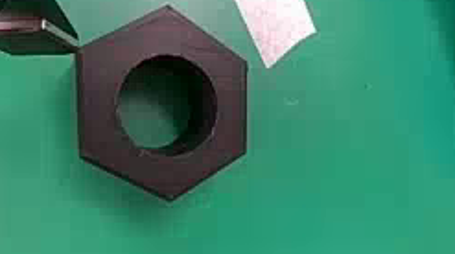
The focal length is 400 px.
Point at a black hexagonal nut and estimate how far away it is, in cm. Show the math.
Position in the image: (163, 39)
Edge pixels: (162, 8), (162, 197)
Span in pixels = 197 - 8 = 189 px
Real span ≈ 9.3 cm
Distance from the camera = focal length × real span / span in pixels = 400 × 9.3 / 189 = 19.7 cm
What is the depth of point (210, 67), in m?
0.21
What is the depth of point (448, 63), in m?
0.35
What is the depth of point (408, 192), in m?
0.34
